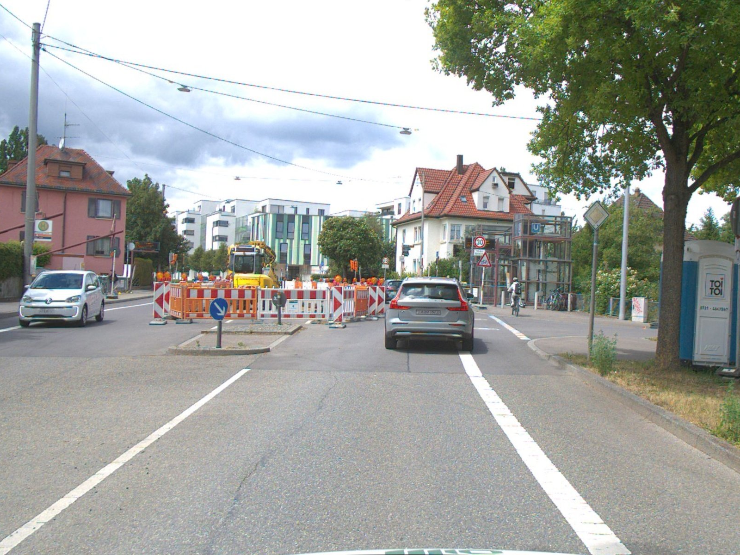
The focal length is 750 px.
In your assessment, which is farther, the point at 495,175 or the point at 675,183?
the point at 495,175

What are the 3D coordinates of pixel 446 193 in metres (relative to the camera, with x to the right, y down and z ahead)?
(7.64, -8.02, 74.69)

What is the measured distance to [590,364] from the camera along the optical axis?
41.3ft

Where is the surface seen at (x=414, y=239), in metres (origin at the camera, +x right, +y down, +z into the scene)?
(4.55, -3.72, 76.28)

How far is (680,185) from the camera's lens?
40.3 ft

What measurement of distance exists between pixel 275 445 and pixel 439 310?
10.5 m

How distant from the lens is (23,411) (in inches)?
329

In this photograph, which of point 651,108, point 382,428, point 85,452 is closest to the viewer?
point 85,452

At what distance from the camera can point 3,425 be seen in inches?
299

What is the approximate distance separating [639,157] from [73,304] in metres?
15.3

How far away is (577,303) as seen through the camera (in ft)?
143

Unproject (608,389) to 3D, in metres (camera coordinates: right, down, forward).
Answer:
(3.28, 1.47, 10.15)

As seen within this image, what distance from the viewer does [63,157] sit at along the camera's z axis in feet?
205

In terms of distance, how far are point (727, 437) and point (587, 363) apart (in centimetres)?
625

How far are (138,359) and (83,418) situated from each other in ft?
18.3

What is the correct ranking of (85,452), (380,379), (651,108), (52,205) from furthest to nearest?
(52,205) > (651,108) > (380,379) > (85,452)

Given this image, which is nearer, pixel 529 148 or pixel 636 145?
pixel 636 145

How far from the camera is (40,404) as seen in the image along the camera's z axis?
8885 mm

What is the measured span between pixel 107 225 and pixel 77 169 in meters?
4.83

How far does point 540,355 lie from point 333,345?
14.8 feet

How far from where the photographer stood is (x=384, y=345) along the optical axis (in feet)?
53.9

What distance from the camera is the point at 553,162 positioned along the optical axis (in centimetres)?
1503

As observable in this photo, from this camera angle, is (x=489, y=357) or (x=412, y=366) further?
(x=489, y=357)
